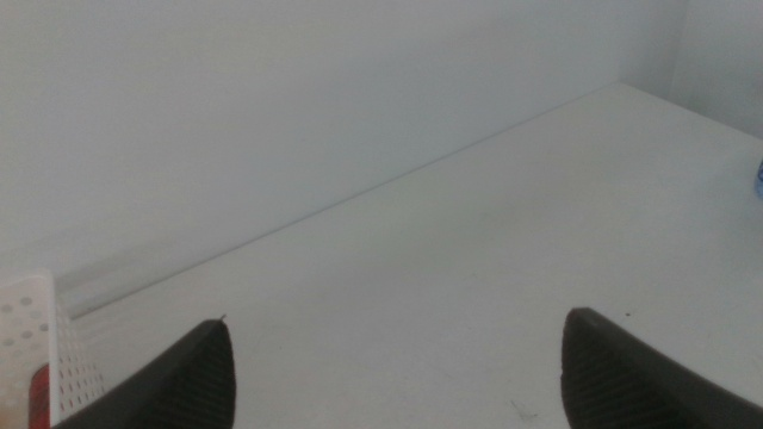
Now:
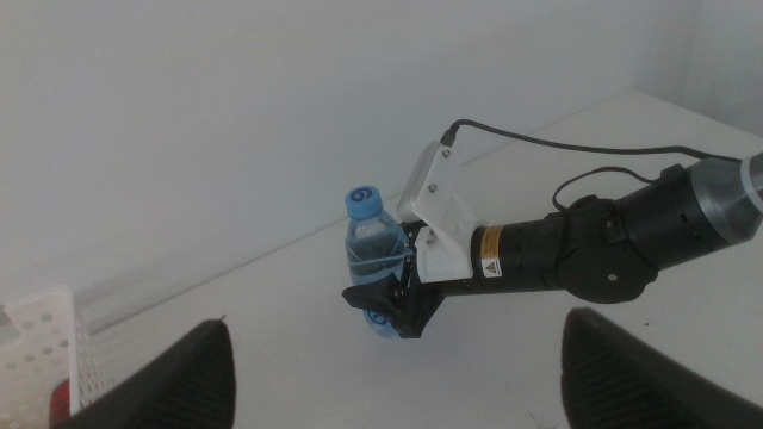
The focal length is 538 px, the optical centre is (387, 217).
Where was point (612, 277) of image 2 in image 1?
moved
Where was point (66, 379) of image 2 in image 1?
[46, 364]
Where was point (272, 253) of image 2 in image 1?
[257, 239]
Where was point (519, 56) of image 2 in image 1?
[508, 46]
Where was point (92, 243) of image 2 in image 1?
[73, 227]
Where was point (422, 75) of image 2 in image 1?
[411, 63]
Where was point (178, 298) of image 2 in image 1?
[161, 284]
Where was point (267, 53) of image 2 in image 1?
[254, 36]
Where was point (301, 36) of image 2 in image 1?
[288, 20]
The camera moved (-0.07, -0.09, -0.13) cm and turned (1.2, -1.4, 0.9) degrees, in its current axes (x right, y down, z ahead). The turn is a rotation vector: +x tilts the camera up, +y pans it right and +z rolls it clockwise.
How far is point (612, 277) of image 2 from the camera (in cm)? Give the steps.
In image 1: it moved, so can't triangulate
Depth by eye ~ 36.7 cm
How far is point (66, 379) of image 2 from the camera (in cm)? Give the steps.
In image 1: (46, 364)
Lens distortion: small
With the camera's turn undone = (46, 364) rotated by (-1.2, 1.4, -0.9) degrees = (65, 379)
Parallax in x = 65 - 66 = -1 px, too small to triangulate
Depth by eye ~ 50.2 cm
